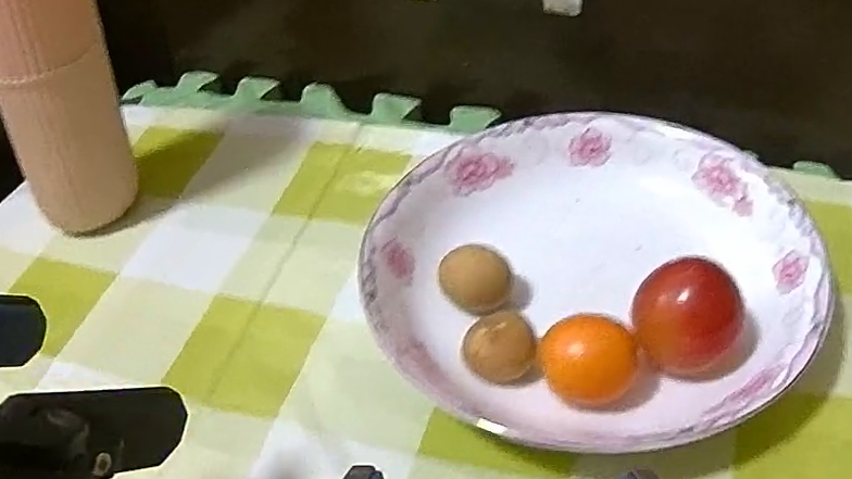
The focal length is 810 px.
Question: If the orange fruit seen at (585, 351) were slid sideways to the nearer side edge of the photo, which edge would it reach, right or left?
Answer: Right.

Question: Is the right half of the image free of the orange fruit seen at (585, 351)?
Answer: No.

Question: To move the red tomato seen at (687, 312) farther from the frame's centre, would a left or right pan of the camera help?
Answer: Left.

